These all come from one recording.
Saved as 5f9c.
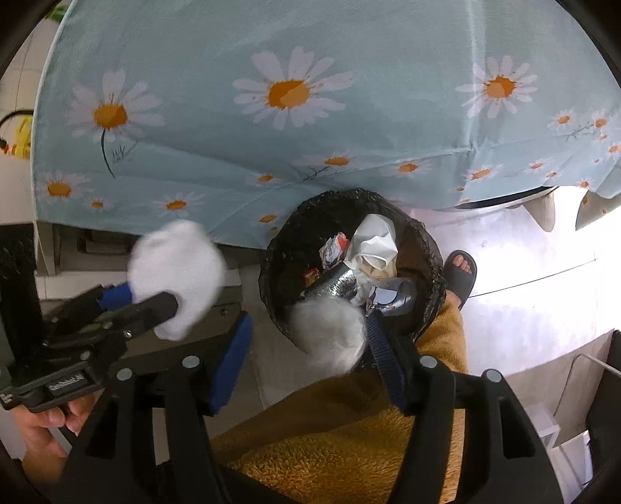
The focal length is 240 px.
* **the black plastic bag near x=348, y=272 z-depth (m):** 0.330
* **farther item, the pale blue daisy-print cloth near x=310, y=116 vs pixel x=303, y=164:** pixel x=303, y=164
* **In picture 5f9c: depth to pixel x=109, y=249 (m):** 0.326
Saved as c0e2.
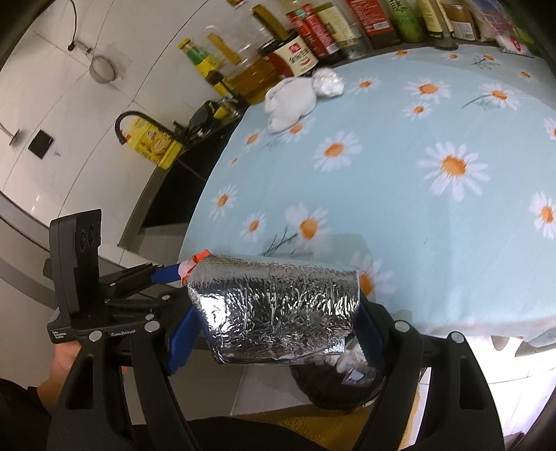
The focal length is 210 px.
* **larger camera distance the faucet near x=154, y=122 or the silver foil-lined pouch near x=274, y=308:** faucet
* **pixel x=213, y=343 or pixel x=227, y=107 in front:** pixel x=213, y=343
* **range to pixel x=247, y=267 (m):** 0.101
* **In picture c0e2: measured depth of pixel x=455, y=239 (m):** 0.110
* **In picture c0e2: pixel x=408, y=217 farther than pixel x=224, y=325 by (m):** 0.054
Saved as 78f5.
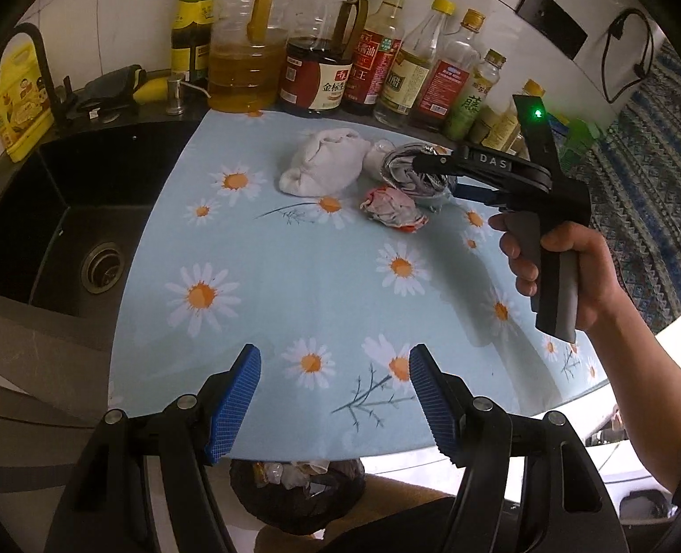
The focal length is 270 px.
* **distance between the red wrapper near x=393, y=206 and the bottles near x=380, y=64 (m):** 0.251
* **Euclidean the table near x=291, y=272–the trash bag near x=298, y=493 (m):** 0.531
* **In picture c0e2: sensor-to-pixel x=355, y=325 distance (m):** 0.094
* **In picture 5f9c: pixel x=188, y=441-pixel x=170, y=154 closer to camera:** pixel x=188, y=441
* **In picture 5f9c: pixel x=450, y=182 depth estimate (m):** 0.240
